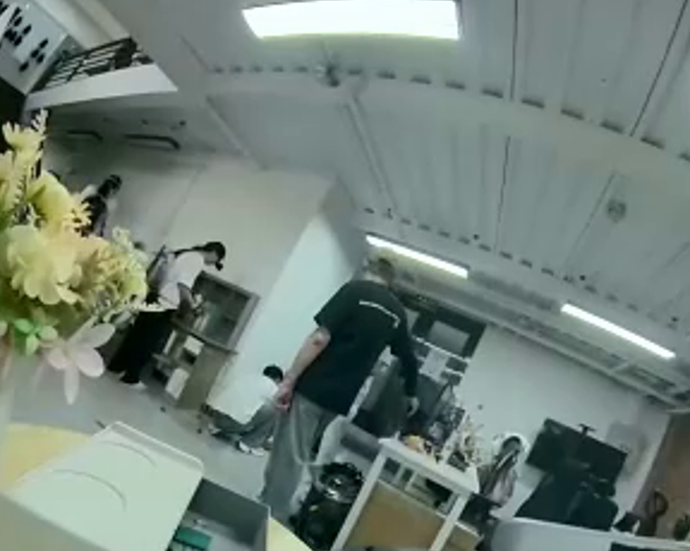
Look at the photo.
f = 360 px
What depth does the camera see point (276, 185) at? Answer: Estimated at 158.8in.
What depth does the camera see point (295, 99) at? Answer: Estimated at 112.7in.
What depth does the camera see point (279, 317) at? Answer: Estimated at 142.7in.
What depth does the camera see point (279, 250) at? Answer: Estimated at 144.8in.
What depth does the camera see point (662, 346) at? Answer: Estimated at 103.7in.
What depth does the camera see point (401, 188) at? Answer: Estimated at 143.4in.
